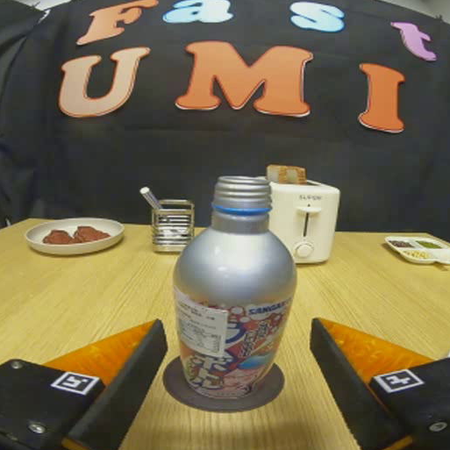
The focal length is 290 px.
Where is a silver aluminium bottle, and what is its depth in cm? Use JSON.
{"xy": [233, 285], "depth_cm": 13.3}
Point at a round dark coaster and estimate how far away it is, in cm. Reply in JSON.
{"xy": [225, 404], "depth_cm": 16.8}
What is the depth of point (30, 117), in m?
0.705
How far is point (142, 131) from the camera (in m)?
0.721
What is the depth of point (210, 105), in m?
0.689
